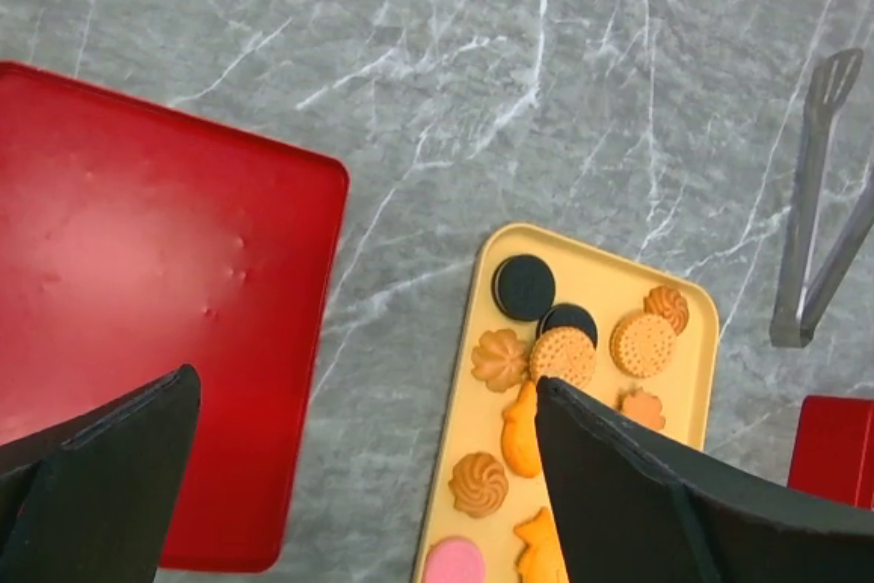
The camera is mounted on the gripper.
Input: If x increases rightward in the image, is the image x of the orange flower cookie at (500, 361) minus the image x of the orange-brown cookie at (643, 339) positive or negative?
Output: Negative
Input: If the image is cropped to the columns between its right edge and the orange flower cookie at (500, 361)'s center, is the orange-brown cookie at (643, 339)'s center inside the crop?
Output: Yes
